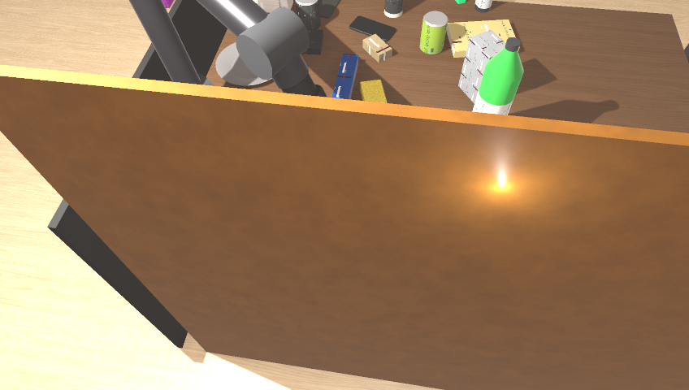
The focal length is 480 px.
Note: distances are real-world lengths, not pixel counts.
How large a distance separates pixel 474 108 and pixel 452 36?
15.28 inches

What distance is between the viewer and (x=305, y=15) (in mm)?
1523

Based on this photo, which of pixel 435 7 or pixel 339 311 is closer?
pixel 339 311

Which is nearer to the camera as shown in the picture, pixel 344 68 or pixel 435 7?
pixel 344 68

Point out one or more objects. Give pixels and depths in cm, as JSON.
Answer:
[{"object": "phone", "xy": [372, 28], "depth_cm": 157.7}, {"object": "sponge", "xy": [372, 91], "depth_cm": 137.6}, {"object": "box", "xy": [345, 76], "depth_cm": 141.3}]

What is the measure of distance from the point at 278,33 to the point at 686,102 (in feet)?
4.07

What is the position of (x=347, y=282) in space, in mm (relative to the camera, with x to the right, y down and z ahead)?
(6, 189, 1045)

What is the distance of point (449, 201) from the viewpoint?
728 mm

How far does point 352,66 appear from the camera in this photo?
4.715 ft

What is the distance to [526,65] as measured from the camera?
1.48m

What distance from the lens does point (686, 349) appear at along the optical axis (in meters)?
1.06

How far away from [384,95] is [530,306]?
68.6 centimetres

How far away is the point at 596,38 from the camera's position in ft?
5.04

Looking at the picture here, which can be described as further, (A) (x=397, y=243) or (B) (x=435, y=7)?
(B) (x=435, y=7)

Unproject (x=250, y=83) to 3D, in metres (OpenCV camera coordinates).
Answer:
(-0.279, -0.333, 1.437)

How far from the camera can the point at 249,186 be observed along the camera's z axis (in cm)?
78.1

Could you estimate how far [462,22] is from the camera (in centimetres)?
155.7

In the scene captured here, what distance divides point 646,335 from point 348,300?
645mm
